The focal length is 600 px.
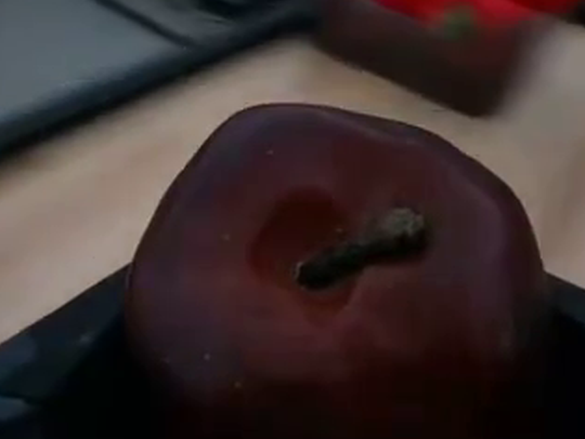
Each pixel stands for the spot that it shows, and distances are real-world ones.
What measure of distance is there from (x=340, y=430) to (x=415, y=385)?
0.010 meters

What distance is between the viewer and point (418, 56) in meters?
0.433

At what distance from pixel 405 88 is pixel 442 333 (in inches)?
16.03

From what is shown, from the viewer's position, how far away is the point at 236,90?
0.440 m

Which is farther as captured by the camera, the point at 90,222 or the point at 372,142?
the point at 90,222

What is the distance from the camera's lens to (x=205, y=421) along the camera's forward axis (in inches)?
2.96

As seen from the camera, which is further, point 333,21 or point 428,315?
point 333,21

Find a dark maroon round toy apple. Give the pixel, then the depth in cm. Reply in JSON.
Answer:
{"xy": [333, 305], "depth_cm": 7.7}

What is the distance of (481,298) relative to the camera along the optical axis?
0.076 meters

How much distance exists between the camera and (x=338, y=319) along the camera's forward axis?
7.6 cm

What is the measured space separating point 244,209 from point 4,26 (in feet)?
7.927

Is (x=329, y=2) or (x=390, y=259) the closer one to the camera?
(x=390, y=259)

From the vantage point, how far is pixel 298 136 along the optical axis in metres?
0.087

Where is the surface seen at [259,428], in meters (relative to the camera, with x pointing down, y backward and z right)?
(0.025, -0.074, -0.004)

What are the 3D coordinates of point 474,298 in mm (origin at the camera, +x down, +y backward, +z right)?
(10, -76, 23)

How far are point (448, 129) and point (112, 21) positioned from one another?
6.884 feet

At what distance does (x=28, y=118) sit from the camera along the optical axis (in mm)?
361

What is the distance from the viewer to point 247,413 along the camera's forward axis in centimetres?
7.4
